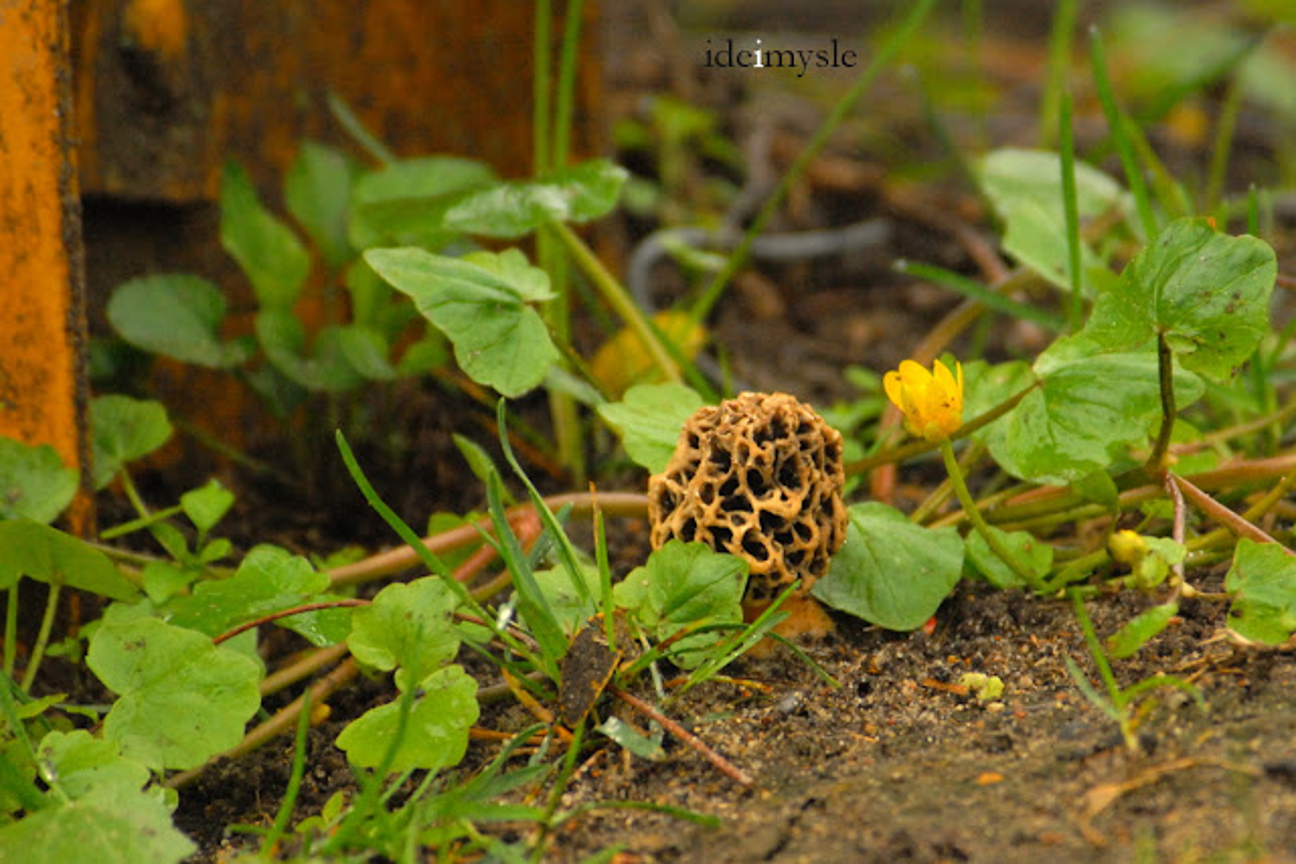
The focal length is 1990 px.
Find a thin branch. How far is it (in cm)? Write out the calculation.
Location: (683, 735)
Edges: (612, 684), (752, 784)
Apparent size = sqrt((752 - 612)^2 + (784 - 684)^2) = 172 px
Real size: about 3.3 cm
Distance = focal length * real size / apparent size = 1990 * 3.3 / 172 = 38.2 cm
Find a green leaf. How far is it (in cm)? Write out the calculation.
Location: (1082, 411)
Edges: (995, 456), (1189, 373)
Apparent size = sqrt((1189 - 995)^2 + (456 - 373)^2) = 211 px
Real size: about 4.4 cm
Distance = focal length * real size / apparent size = 1990 * 4.4 / 211 = 41.5 cm
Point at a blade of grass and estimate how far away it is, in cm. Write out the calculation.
Location: (1070, 211)
Edges: (1064, 92), (1076, 332)
Apparent size = sqrt((1076 - 1064)^2 + (332 - 92)^2) = 240 px
Real size: about 5.7 cm
Distance = focal length * real size / apparent size = 1990 * 5.7 / 240 = 47.3 cm
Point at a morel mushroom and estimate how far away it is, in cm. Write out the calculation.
Location: (756, 490)
Edges: (685, 427), (831, 555)
Apparent size = sqrt((831 - 685)^2 + (555 - 427)^2) = 194 px
Real size: about 4.1 cm
Distance = focal length * real size / apparent size = 1990 * 4.1 / 194 = 42.1 cm
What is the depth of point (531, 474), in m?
0.570
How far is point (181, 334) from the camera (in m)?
0.522
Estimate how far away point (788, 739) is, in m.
0.398
